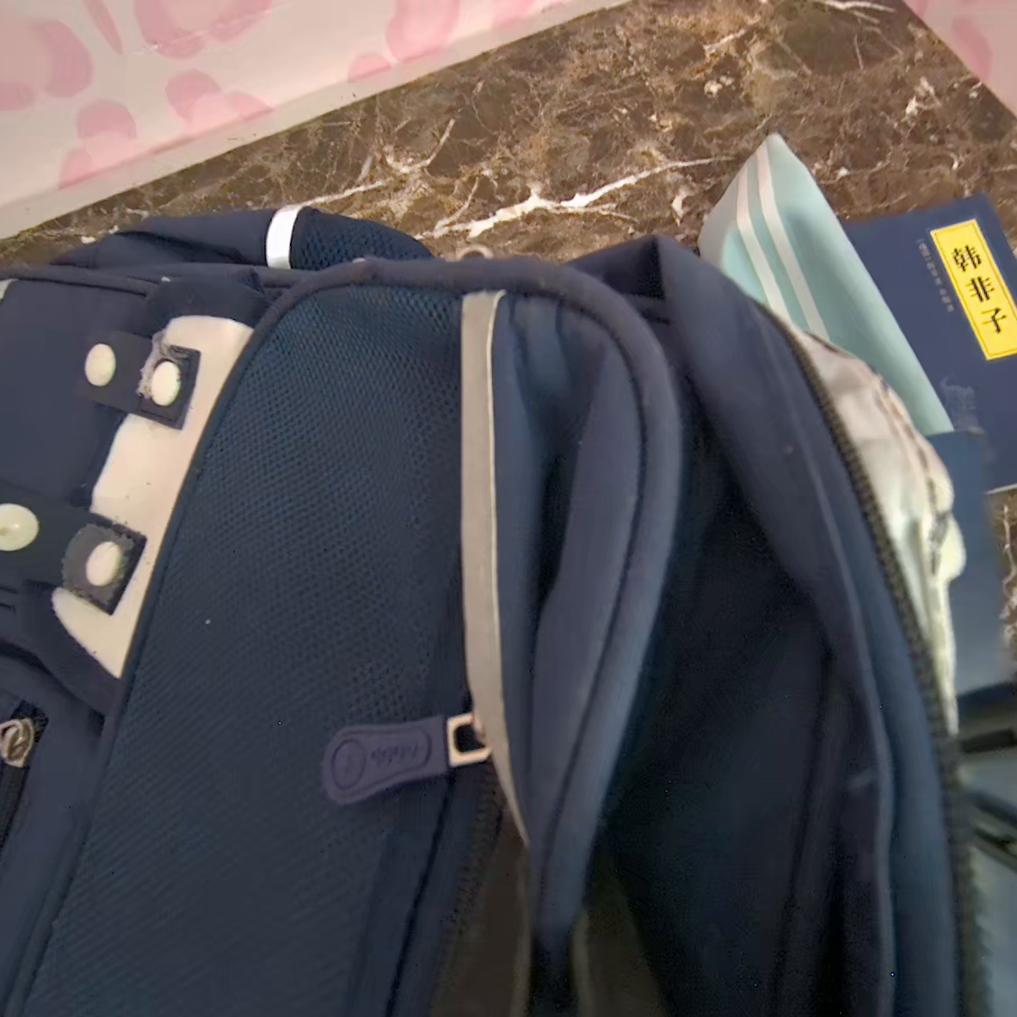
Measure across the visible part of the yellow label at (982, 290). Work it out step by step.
Actual span: about 9.1 cm
Edge pixels: (953, 226), (1011, 354)
Span in pixels = sqrt((1011 - 953)^2 + (354 - 226)^2) = 141 px
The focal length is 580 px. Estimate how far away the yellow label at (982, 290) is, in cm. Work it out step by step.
Depth = focal length * actual span / span in pixels = 580 * 9.1 / 141 = 37.4 cm
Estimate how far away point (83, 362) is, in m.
0.235
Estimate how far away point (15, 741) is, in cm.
19.5
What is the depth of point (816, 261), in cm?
30.1
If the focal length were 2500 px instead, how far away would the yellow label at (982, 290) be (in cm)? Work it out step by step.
Depth = focal length * actual span / span in pixels = 2500 * 9.1 / 141 = 161.3 cm
